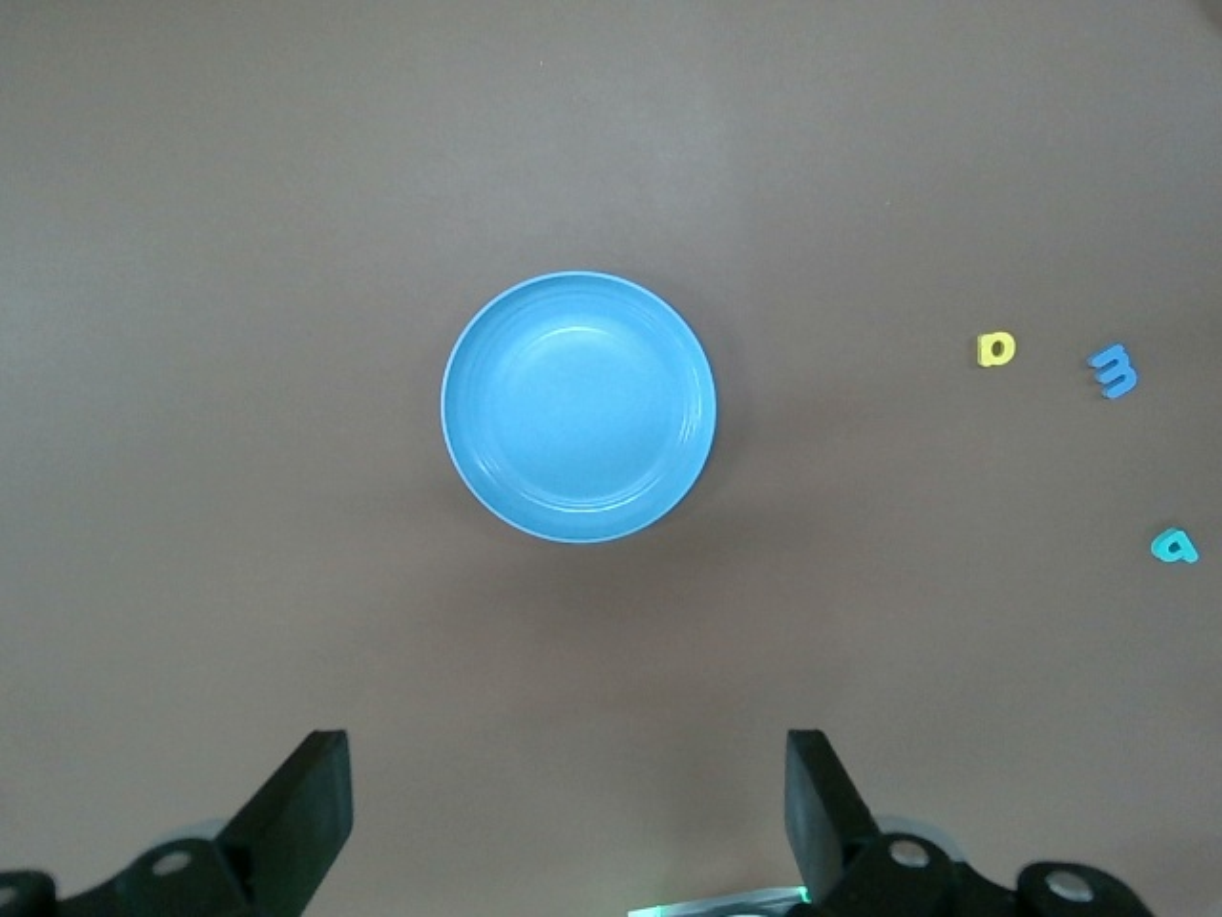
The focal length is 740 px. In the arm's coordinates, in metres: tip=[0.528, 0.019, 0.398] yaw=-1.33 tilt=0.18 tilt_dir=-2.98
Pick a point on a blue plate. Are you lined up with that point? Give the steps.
Blue plate: pixel (579, 400)
Spot straight below the gripper: (610, 408)
Offset right in the image ≈ -0.023 m
Offset up in the image ≈ 0.007 m
Image right, in the arm's axes = (cos(yaw), sin(yaw)) = (cos(-1.33), sin(-1.33)) = (0.238, -0.971)
Image up, in the arm's axes = (-sin(yaw), cos(yaw)) = (0.971, 0.238)
Move = offset right × image right + offset up × image up = -0.023 × (0.238, -0.971) + 0.007 × (0.971, 0.238) = (0.001, 0.024) m
New position = tip + move = (0.528, 0.019) + (0.001, 0.024) = (0.529, 0.043) m
Distance to move = √(0.001² + 0.024²) = 0.024 m
Lined up (within 0.02 m)? 0.024 ≥ 0.02, so no
